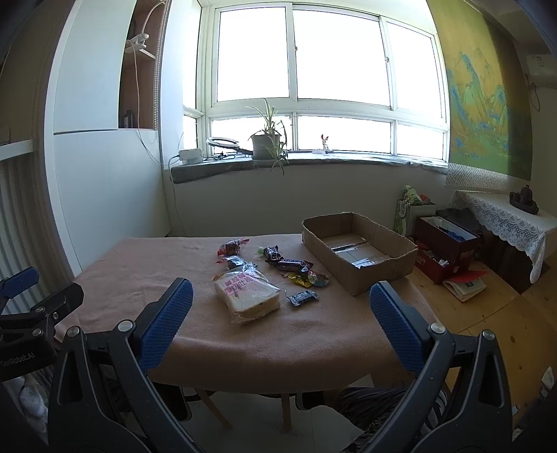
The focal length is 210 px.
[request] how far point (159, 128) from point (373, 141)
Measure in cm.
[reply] 161.6 cm
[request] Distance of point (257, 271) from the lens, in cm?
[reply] 38.8 cm
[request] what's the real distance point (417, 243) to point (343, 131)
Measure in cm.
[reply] 111.8 cm
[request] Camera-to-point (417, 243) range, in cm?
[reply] 87.2 cm
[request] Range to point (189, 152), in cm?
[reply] 96.4 cm
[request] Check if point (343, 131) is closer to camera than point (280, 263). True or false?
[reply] False
